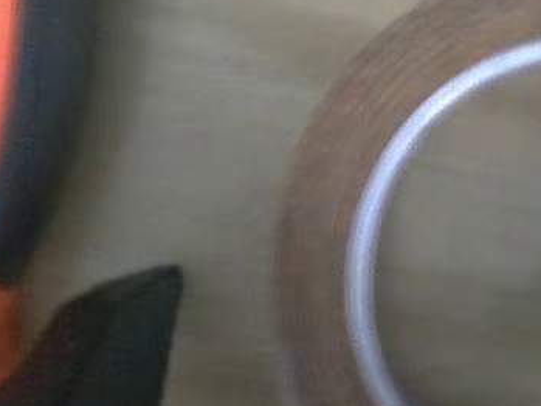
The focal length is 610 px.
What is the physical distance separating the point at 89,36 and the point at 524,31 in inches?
2.73

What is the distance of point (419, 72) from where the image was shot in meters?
0.098

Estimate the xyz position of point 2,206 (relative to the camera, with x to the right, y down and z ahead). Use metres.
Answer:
(-0.039, 0.001, 0.093)

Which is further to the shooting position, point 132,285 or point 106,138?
point 106,138

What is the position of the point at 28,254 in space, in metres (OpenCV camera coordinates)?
(-0.037, 0.008, 0.098)

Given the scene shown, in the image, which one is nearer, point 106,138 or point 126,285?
point 126,285

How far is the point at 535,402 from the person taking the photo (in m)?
0.096

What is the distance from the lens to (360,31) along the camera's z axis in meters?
0.099

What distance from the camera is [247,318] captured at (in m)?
0.101

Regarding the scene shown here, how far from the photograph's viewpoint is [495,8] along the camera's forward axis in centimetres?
9.6

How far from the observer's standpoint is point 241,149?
0.102 metres

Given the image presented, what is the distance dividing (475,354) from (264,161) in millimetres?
47

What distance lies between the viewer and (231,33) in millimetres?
102

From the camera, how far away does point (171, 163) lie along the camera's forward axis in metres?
0.103

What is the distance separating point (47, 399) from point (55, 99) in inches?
1.85

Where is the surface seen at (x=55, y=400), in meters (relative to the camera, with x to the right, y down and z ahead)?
(-0.022, 0.021, 0.064)

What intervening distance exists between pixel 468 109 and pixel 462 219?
1.8 cm

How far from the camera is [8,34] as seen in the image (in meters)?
0.091

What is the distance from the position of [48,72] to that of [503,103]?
7.0 cm
